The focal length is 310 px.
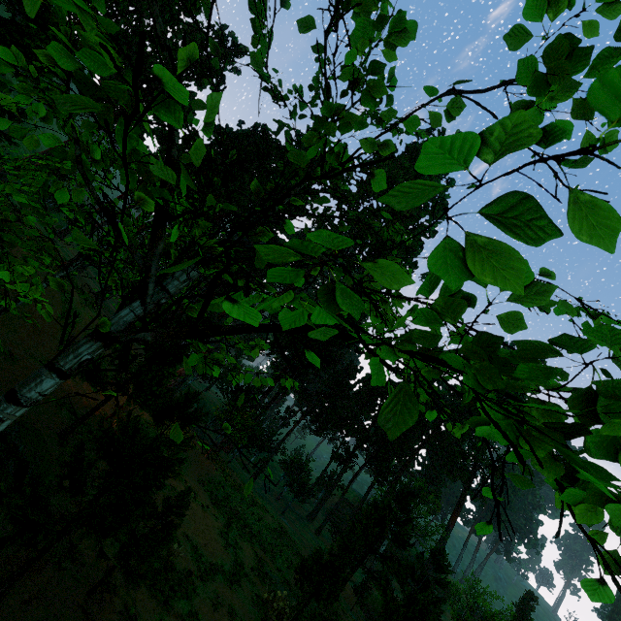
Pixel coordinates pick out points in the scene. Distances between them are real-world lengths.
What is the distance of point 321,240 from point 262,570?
26.5m

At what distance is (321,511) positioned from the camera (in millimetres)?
63438

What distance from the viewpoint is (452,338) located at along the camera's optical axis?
4566 millimetres

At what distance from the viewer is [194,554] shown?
52.1ft

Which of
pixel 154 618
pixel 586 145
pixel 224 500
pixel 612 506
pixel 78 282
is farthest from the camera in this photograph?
pixel 78 282

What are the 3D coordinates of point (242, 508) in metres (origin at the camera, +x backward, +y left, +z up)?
(-25.31, 5.58, -16.18)

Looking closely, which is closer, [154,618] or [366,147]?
[366,147]

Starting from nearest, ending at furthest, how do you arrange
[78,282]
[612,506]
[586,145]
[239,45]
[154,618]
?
1. [612,506]
2. [586,145]
3. [154,618]
4. [78,282]
5. [239,45]

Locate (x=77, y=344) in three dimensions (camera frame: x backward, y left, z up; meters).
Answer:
(-4.40, 3.31, -0.49)

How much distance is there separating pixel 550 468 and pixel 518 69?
148 inches

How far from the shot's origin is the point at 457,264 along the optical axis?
1271 millimetres

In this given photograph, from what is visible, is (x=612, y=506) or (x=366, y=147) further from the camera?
(x=366, y=147)

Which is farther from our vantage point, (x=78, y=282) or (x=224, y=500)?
(x=78, y=282)

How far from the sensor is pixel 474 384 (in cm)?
319

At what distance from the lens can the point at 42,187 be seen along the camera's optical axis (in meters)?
5.21

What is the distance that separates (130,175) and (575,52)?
5.20 m

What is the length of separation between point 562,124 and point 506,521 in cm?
9280

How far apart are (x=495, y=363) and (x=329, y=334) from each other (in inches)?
66.1

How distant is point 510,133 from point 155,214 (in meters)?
4.40

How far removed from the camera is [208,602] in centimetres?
1380

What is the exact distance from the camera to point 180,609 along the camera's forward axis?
39.4ft

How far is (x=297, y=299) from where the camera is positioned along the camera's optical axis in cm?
200

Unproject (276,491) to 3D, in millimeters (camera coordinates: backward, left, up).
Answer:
(-48438, 5374, -28230)
